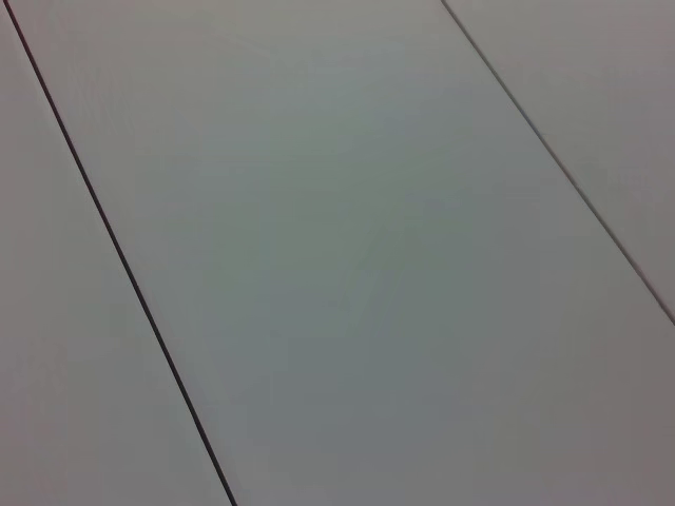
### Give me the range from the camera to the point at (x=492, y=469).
around 47.0 centimetres

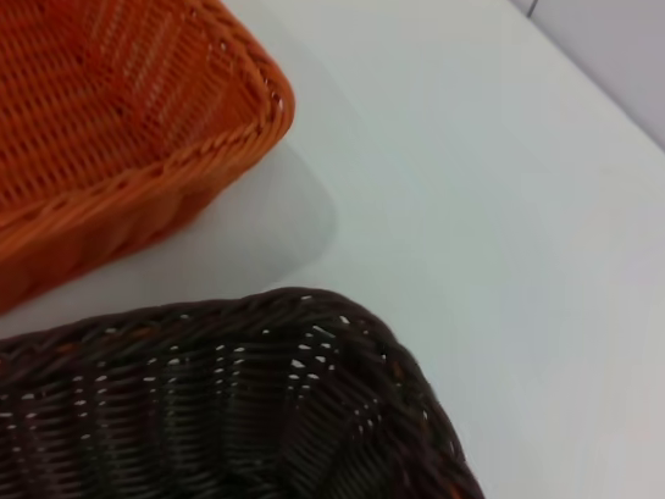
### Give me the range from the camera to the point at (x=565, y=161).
around 45.2 centimetres

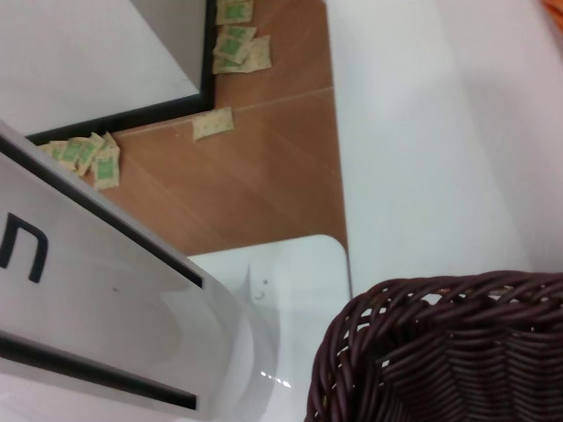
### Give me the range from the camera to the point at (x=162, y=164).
around 138.7 centimetres

